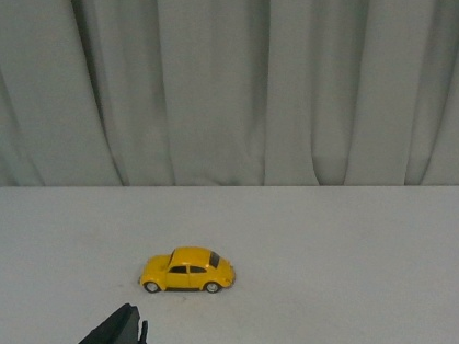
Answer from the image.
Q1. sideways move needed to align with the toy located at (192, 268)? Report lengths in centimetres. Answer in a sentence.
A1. The lateral move that lines the hand up with the toy located at (192, 268) is 8.2 centimetres to the left.

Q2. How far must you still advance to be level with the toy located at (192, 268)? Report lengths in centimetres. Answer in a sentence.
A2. Looking down the gripper's axis, the fingertips are behind the toy located at (192, 268) by 28.7 centimetres.

